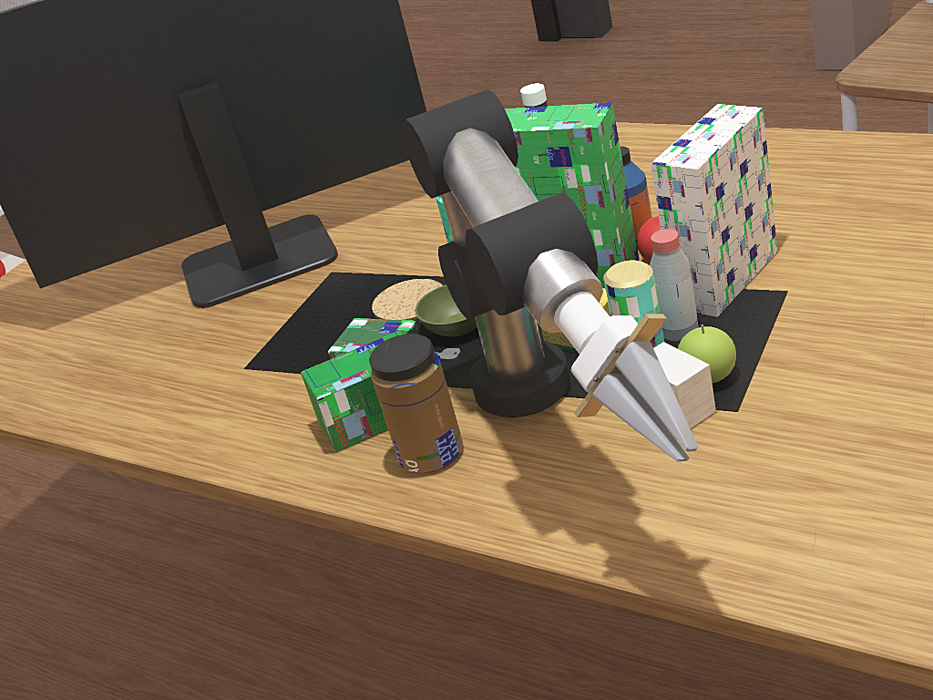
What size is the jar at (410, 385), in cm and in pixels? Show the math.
Physical size ≈ 15.1 cm
Endpoints: (395, 336), (436, 470)
Size in pixels = sqrt((436 - 395)^2 + (470 - 336)^2) = 140 px
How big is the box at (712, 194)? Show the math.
Physical size ≈ 22.5 cm
Endpoints: (705, 116), (724, 308)
Size in pixels = sqrt((724 - 705)^2 + (308 - 116)^2) = 193 px
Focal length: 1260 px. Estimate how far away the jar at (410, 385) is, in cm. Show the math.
Distance from the camera = focal length * physical size / size in pixels = 1260 * 15.1 / 140 = 135.9 cm
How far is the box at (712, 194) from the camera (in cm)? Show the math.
Distance from the camera = focal length * physical size / size in pixels = 1260 * 22.5 / 193 = 146.9 cm
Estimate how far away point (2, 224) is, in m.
3.926
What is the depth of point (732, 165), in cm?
142.9
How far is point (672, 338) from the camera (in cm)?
145.4
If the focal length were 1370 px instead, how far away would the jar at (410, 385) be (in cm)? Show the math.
Distance from the camera = focal length * physical size / size in pixels = 1370 * 15.1 / 140 = 147.8 cm
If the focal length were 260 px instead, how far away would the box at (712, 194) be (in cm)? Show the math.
Distance from the camera = focal length * physical size / size in pixels = 260 * 22.5 / 193 = 30.3 cm
